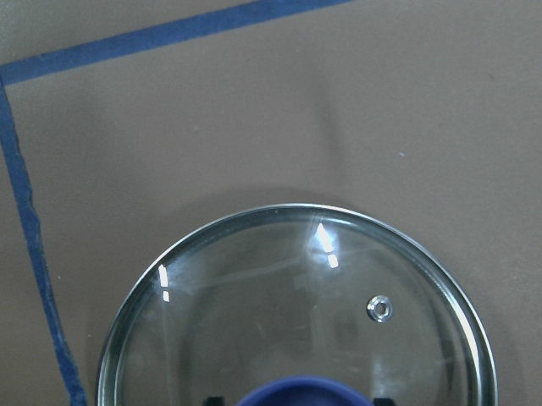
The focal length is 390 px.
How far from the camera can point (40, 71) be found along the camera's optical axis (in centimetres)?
18.8

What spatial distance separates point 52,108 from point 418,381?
21.6cm

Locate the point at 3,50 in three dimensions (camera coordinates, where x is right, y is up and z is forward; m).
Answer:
(-0.129, 0.075, 0.188)

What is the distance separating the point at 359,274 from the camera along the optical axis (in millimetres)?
180

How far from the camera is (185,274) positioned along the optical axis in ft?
0.609

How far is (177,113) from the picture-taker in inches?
7.34

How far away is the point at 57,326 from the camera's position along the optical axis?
0.200m

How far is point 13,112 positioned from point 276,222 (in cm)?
13.9

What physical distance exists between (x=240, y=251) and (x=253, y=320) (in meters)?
0.033

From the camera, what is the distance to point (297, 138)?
0.604 feet

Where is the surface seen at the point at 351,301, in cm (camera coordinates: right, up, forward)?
(3.7, -4.4, 18.1)

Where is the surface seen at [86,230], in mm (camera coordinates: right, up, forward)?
(-91, -12, 194)

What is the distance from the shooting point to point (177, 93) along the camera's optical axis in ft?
0.608

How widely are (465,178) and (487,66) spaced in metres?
0.052

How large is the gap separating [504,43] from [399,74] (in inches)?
1.90

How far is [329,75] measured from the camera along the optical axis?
7.13 inches

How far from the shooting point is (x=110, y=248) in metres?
0.194

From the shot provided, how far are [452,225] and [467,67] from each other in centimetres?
7.3
